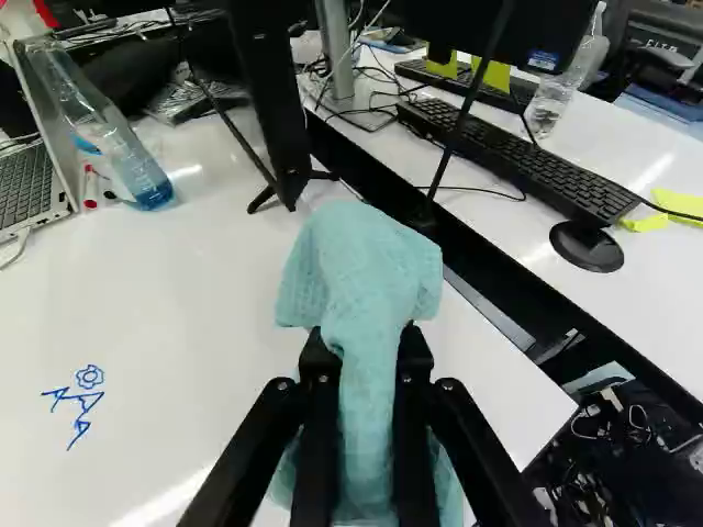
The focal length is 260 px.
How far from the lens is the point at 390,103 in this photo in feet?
1.927

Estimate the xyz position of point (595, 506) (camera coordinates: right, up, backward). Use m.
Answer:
(0.579, -0.576, -0.619)

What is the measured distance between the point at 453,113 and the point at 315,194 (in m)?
0.339

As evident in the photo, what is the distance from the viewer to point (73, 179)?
43.0 centimetres

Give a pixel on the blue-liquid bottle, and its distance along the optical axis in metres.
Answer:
[144, 180], 0.370 metres

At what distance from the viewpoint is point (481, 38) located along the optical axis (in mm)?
372

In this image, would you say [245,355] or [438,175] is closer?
[245,355]

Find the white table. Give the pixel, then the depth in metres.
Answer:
[176,318], 0.291 metres

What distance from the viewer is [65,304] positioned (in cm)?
30.1

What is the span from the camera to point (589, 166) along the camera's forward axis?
44.9cm

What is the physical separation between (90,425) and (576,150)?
0.779 m

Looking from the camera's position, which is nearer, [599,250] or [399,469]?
[399,469]

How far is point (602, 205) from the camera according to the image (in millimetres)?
350

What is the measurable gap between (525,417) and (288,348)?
0.756ft

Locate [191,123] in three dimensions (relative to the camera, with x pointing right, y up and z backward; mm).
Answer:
(-374, 332, -569)

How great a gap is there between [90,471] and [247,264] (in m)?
0.234

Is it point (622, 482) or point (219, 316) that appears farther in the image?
point (622, 482)

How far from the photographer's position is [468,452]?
0.321 feet

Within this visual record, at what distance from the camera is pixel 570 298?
0.978ft
